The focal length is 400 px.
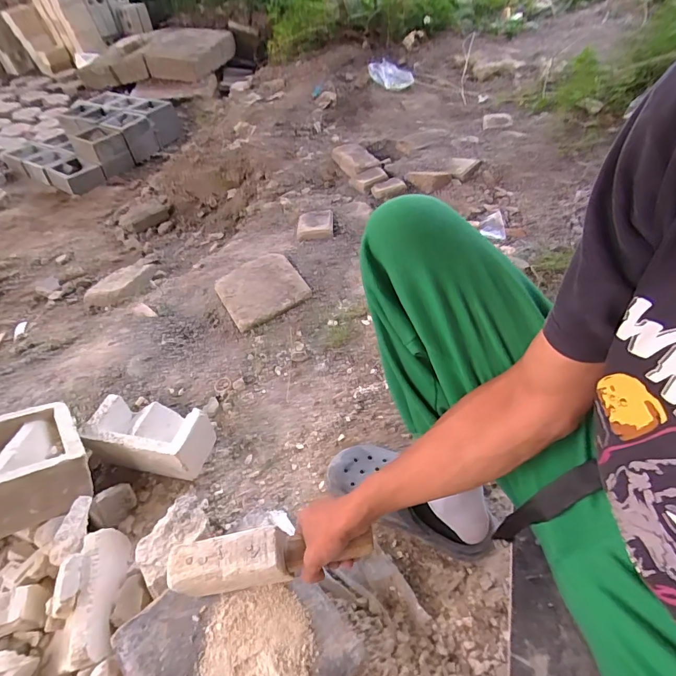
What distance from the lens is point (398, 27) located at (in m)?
2.054

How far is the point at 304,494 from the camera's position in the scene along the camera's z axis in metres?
0.704

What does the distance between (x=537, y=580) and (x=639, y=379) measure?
0.337 metres

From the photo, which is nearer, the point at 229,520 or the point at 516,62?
the point at 229,520

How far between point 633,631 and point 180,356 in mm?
899

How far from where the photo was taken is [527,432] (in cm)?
36.9

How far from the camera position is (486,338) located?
1.392 feet

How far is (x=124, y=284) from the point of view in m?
1.319

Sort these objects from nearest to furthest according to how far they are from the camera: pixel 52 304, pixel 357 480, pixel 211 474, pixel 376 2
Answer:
pixel 357 480 → pixel 211 474 → pixel 52 304 → pixel 376 2

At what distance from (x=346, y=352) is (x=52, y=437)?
573 millimetres

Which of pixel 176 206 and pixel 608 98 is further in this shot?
pixel 176 206

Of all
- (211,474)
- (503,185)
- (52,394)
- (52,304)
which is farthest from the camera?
(52,304)

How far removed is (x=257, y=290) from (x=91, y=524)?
1.874 feet

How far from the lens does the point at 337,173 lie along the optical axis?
4.729 ft

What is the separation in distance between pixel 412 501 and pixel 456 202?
1.051m

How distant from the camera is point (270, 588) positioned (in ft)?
1.773

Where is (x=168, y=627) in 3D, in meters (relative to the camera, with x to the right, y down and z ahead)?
(-0.224, 0.381, 0.528)

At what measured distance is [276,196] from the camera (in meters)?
1.407

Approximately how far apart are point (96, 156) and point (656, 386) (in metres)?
2.394

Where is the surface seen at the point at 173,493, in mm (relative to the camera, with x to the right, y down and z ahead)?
(-302, 285, 734)

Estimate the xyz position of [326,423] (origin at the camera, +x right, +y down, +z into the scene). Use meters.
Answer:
(-0.023, 0.168, 0.785)

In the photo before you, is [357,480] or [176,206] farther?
[176,206]

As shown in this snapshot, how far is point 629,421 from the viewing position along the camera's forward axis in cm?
28.9
